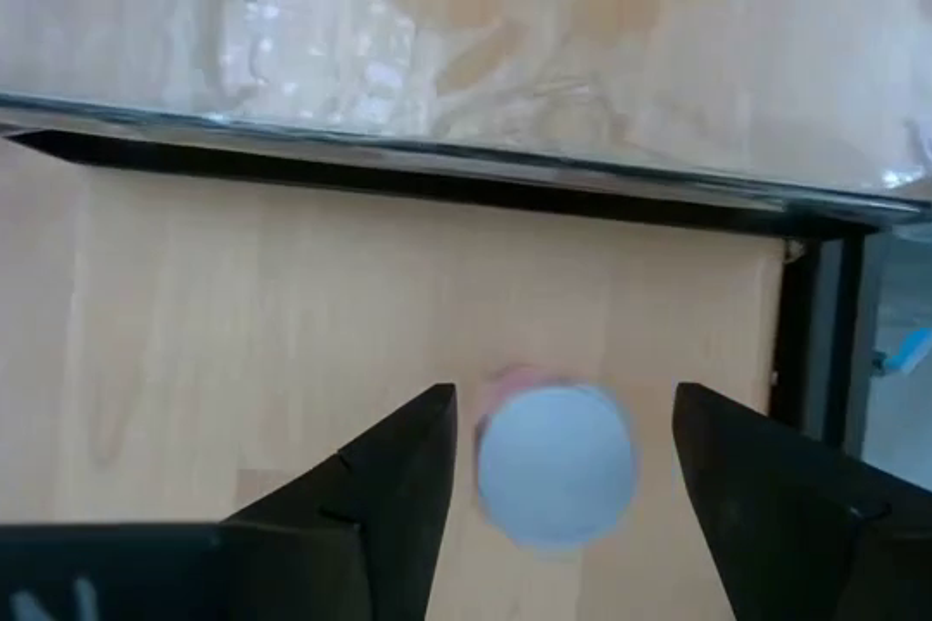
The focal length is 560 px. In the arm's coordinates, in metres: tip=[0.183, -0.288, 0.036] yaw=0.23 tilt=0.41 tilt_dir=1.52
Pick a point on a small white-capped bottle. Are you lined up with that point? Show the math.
Small white-capped bottle: pixel (553, 466)
Where the gripper would land: (562, 414)
Error right in the image ≈ -0.005 m
Error up in the image ≈ -0.006 m
Image right, in the arm's axes = (cos(yaw), sin(yaw)) = (cos(0.23), sin(0.23)) = (0.974, 0.228)
Image up, in the arm's axes = (-sin(yaw), cos(yaw)) = (-0.228, 0.974)
Move = error right · image right + error up · image up = -0.005 · (0.974, 0.228) + (-0.006) · (-0.228, 0.974) = (-0.004, -0.007) m
Target = tip + move = (0.183, -0.288) + (-0.004, -0.007) = (0.179, -0.295) m
Distance to move = √((-0.004)² + (-0.007)²) = 0.008 m
Lined up (within 0.02 m)? 0.008 < 0.02, so yes
